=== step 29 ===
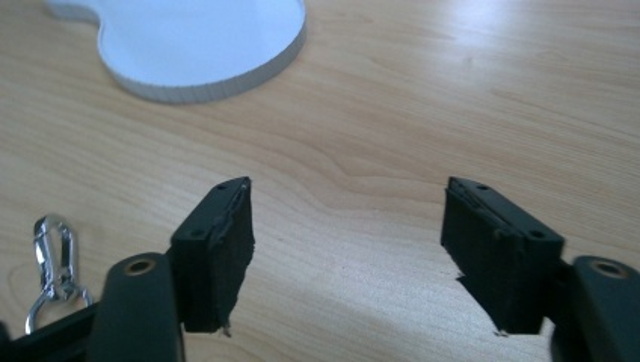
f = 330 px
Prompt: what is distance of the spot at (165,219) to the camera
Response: 187 millimeters.

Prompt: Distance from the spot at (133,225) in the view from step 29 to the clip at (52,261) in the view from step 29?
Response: 39 millimeters.

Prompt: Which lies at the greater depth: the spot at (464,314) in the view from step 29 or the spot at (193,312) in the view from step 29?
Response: The spot at (464,314) in the view from step 29.

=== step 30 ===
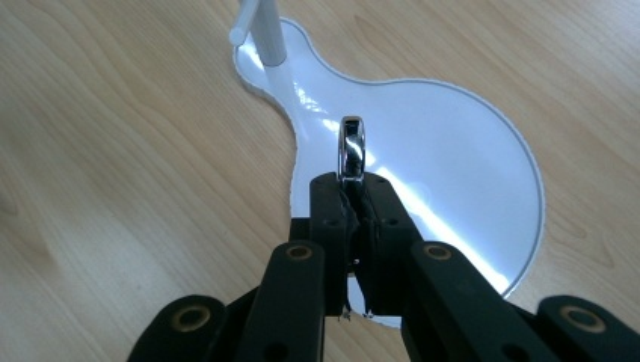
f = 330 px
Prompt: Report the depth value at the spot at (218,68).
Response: 254 millimeters.

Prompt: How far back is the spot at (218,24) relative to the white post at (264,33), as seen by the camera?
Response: 58 millimeters.

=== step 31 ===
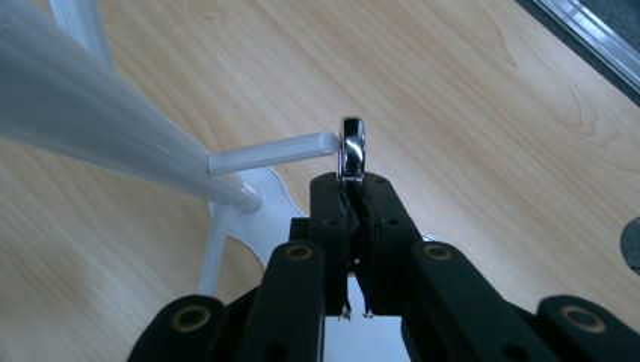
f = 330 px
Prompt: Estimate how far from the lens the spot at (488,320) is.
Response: 52 millimeters.

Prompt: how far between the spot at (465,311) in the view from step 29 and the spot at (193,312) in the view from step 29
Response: 135 millimeters.

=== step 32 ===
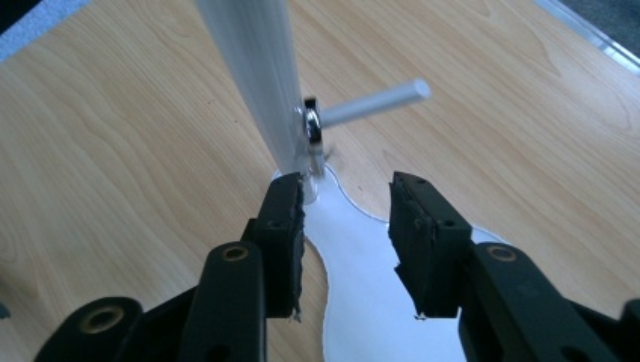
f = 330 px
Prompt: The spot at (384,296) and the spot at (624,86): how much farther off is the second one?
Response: 45 millimeters.

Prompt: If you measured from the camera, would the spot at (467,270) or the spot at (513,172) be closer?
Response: The spot at (467,270).

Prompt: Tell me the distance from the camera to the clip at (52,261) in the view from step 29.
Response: 163 millimeters.

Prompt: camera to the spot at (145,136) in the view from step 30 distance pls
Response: 248 millimeters.

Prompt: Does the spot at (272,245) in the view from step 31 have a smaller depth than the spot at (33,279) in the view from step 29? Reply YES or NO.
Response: NO.

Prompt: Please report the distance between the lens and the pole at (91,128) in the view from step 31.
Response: 66 millimeters.

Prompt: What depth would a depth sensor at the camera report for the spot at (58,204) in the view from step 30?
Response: 243 millimeters.

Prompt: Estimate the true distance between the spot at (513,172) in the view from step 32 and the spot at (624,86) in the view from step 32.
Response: 129 millimeters.

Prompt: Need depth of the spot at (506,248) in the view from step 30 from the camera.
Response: 214 millimeters.

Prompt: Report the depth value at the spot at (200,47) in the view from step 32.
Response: 319 millimeters.

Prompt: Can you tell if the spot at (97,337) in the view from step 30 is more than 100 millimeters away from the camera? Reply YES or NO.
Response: YES.

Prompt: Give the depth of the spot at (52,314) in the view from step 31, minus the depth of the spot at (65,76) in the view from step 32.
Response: -74 millimeters.

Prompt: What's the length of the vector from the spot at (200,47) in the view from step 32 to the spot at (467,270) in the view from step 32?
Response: 326 millimeters.

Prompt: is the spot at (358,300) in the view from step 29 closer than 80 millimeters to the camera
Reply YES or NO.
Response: NO.

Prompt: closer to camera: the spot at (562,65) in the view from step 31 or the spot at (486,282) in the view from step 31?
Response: The spot at (486,282) in the view from step 31.

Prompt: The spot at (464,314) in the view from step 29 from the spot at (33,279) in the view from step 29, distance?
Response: 219 millimeters.

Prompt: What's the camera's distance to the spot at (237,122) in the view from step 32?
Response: 296 millimeters.

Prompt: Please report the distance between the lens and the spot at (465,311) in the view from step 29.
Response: 157 millimeters.

